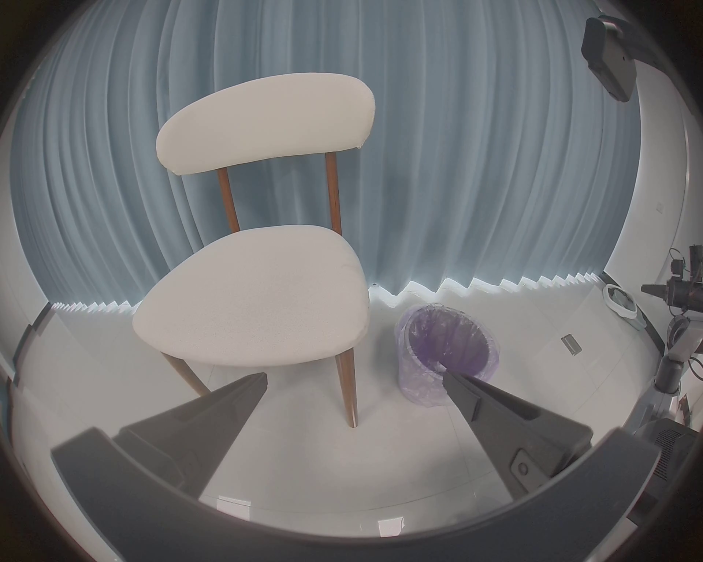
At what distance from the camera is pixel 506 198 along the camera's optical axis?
679 mm

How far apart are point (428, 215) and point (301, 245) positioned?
0.602 m

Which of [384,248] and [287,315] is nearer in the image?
[287,315]

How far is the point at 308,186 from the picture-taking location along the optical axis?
1.967 feet

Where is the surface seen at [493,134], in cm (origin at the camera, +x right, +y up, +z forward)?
(56.1, 57.7, 51.3)

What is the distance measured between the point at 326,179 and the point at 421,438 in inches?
35.75

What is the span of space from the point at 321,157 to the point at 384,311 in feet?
2.262

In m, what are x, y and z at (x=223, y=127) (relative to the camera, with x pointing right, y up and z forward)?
(-0.268, 0.328, 0.287)

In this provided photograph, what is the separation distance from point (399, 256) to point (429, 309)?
0.300 metres

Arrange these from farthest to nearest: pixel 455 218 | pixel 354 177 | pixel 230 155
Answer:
pixel 455 218 > pixel 354 177 > pixel 230 155

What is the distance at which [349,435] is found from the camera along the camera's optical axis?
46.9 cm

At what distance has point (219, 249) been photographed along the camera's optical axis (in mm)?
376

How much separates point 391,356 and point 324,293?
53.4 cm

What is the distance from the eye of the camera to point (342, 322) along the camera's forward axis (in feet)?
0.759

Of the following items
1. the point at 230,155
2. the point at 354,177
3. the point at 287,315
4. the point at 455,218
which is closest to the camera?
the point at 287,315

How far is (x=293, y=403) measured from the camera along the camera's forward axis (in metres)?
0.552

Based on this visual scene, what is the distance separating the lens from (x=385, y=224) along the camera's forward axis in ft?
2.484

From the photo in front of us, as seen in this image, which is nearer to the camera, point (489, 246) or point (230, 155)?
point (230, 155)

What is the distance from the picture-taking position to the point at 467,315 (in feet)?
1.641

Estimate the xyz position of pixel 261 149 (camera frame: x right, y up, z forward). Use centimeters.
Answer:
(-20.7, 31.0, 36.5)

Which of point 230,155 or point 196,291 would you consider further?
point 230,155

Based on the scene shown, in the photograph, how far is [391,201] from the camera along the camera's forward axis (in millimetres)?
680

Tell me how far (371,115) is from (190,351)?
1.555 ft
